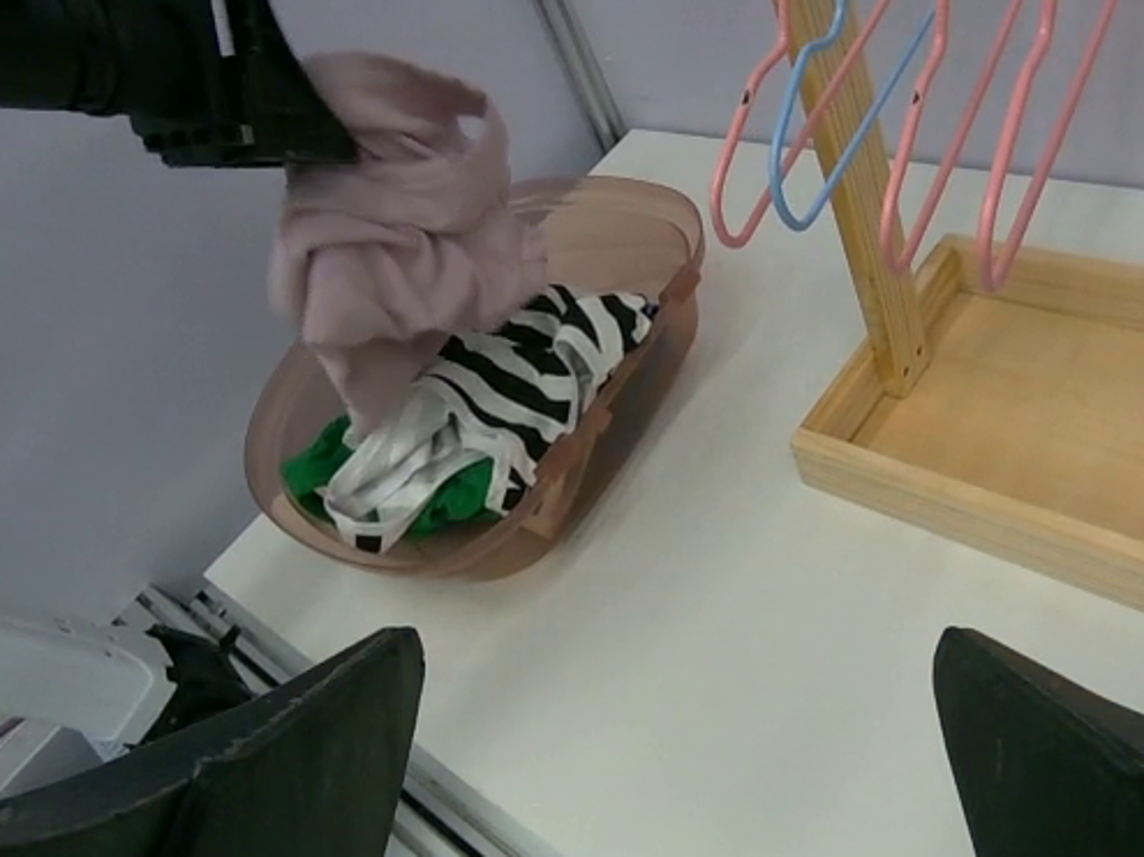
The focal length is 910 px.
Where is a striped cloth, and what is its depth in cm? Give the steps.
Location: (504, 391)
Opposite edges: (360, 544), (610, 294)
Size in the image = sqrt((610 - 360)^2 + (544 - 294)^2) = 354 px
Real size ≈ 27.1 cm
Depth = focal length * real size / size in the image = 910 * 27.1 / 354 = 69.7 cm
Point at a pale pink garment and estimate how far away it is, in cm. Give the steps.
Location: (403, 250)
Opposite edges: (269, 289), (505, 134)
Size in the image = sqrt((505 - 269)^2 + (289 - 134)^2) = 282 px
Real size ≈ 18.2 cm
Depth = focal length * real size / size in the image = 910 * 18.2 / 282 = 58.7 cm
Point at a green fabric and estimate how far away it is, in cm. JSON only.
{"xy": [315, 465], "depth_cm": 74.7}
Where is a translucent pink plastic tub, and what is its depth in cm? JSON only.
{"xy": [622, 234], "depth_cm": 85.1}
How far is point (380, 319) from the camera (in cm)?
58.5
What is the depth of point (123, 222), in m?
0.753
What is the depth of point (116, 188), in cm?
74.8
